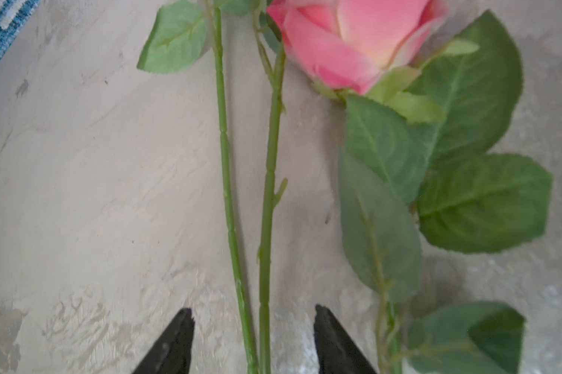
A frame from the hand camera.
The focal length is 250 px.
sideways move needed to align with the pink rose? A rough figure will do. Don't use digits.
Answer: Right four centimetres
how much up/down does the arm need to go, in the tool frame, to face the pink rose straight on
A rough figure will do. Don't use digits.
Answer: Up nine centimetres
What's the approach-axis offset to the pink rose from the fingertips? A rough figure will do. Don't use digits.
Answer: Five centimetres
